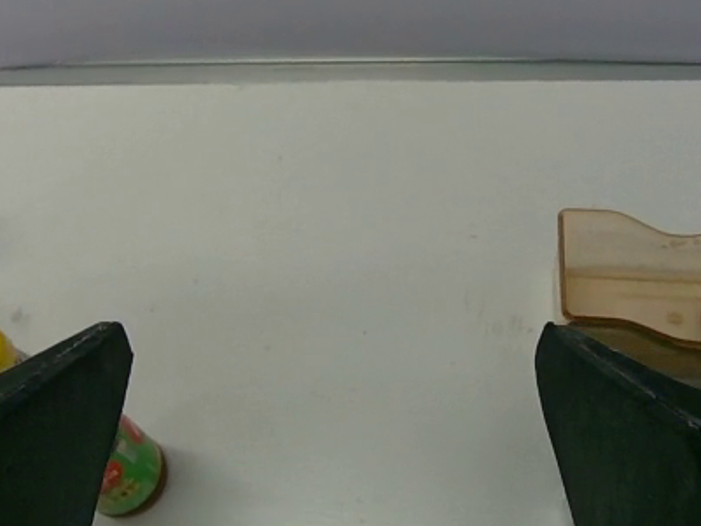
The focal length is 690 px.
**Question:** Which has the lower depth value, the spot at pixel column 596, row 289 or the spot at pixel column 16, row 388?
Options: the spot at pixel column 596, row 289 | the spot at pixel column 16, row 388
**Answer:** the spot at pixel column 16, row 388

**Question:** Please compute the straight-line distance between the spot at pixel column 596, row 289 and the tan holder at column 631, row 282.
Options: 38mm | 25mm
**Answer:** 25mm

**Question:** How far away from the viewer does the tan holder at column 631, row 282 sit?
Options: 472mm | 216mm
**Answer:** 472mm

**Question:** The spot at pixel column 319, row 142 or the spot at pixel column 684, row 476, which one's closer?
Options: the spot at pixel column 319, row 142 | the spot at pixel column 684, row 476
**Answer:** the spot at pixel column 684, row 476

**Question:** What's the distance from my viewpoint to the spot at pixel column 287, row 455?
Options: 439mm | 1832mm | 1138mm | 707mm
**Answer:** 439mm

**Question:** How distant is the spot at pixel column 277, row 304 from the spot at pixel column 567, row 18?
Options: 146mm | 225mm | 348mm
**Answer:** 348mm

**Question:** What distance is the spot at pixel column 277, row 304 from the camera at?
Options: 500mm | 170mm | 292mm
**Answer:** 500mm

